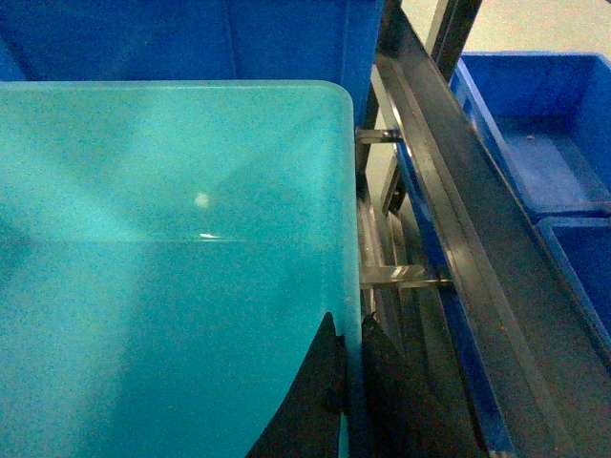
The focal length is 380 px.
**In this picture, how far from the camera is the bin at pixel (171, 239) in meters? No need to be exact. Leave out the unit.**
0.23

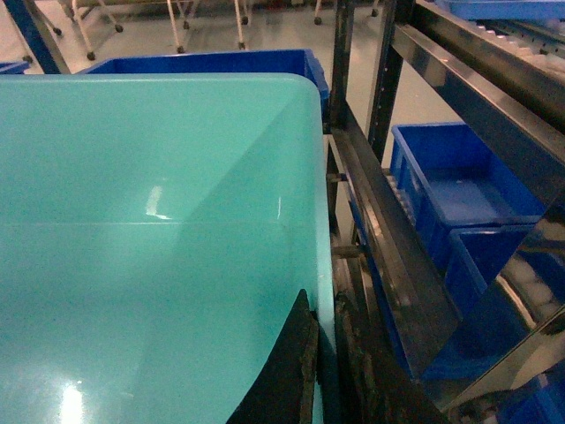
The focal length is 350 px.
**In this picture, how far from the camera is the steel rail at pixel (397, 238) in meters? No need to be exact. Leave out the unit.**
0.48

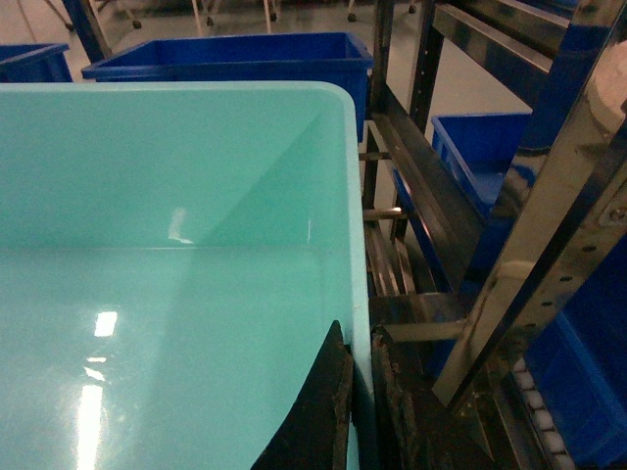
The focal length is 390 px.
**In this picture, how far from the camera is the spot at (175, 451) in meters? No need to be exact. Leave out the unit.**
0.16

